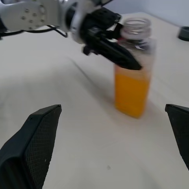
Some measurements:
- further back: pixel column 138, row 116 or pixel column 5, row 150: pixel column 138, row 116
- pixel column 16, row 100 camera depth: 32.0 centimeters
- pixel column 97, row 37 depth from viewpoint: 22.4 centimeters
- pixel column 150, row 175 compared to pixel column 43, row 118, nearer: pixel column 43, row 118
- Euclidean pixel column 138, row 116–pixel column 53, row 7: 23.8 centimeters
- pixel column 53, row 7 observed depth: 24.8 centimeters
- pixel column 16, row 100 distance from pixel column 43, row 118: 28.0 centimeters
